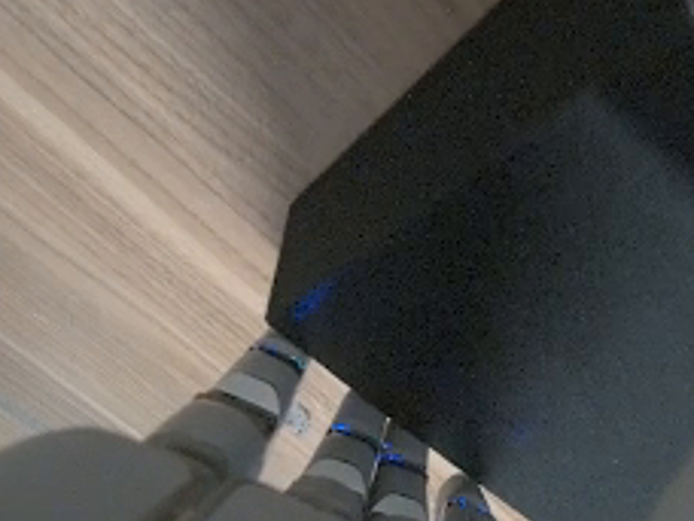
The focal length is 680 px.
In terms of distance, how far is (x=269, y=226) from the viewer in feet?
0.597

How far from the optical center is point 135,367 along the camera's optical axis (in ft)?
0.849

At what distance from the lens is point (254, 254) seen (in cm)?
19.2

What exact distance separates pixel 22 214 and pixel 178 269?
51mm

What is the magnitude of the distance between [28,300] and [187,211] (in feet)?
0.315

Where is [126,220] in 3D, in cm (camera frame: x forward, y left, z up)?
(21.0, 5.5, 0.8)

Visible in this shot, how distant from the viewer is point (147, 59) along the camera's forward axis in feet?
0.557

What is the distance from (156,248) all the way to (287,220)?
55 mm

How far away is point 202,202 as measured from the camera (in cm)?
18.9

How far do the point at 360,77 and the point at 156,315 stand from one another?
0.117m

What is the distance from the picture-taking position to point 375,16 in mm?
133

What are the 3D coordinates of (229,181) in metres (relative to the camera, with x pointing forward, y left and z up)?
(0.179, 0.025, 0.016)

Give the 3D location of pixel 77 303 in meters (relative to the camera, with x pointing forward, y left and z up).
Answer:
(0.249, 0.081, -0.015)

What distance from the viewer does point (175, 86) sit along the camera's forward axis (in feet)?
0.559

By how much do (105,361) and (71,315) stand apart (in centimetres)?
1.9

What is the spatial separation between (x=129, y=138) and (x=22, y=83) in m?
0.028

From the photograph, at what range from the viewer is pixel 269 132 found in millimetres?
164

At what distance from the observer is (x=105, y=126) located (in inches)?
7.50
